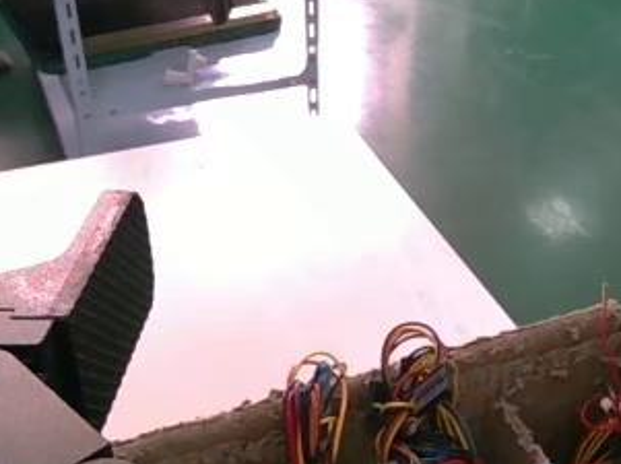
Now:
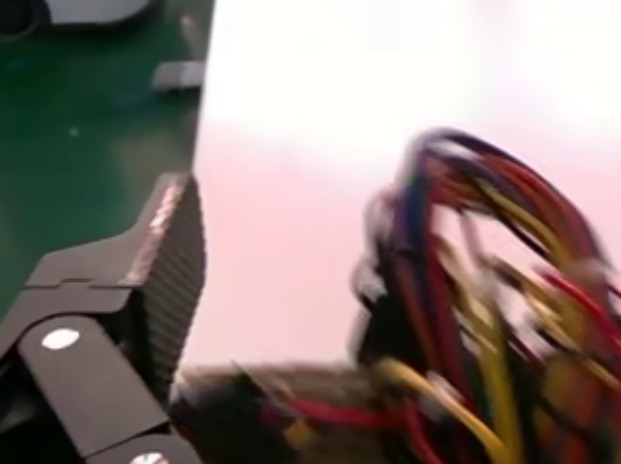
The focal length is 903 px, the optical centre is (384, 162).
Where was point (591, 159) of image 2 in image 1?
[180, 328]
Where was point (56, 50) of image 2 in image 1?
out of view
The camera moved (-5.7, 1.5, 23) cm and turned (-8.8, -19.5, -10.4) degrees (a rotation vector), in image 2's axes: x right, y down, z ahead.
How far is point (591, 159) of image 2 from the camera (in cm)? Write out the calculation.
Same point in image 1: (180, 328)
Lens distortion: small
With the camera's turn undone = (180, 328) rotated by (8.8, 19.5, 10.4) degrees = (478, 174)
Parallax in x = 478 - 591 = -113 px
Pixels from centre = 478 - 384 = 94 px
Depth = (focal length * move right - pixels from centre * move ahead) / parallax = (903 * (-5.7) - 94 * 23) / (-113) = (-5147.1 - 2162) / (-113) = -7309.1 / (-113) = 64.7 cm
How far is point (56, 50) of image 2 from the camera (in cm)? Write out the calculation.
Same point in image 1: out of view, so can't triangulate
Estimated depth: about 194.5 cm
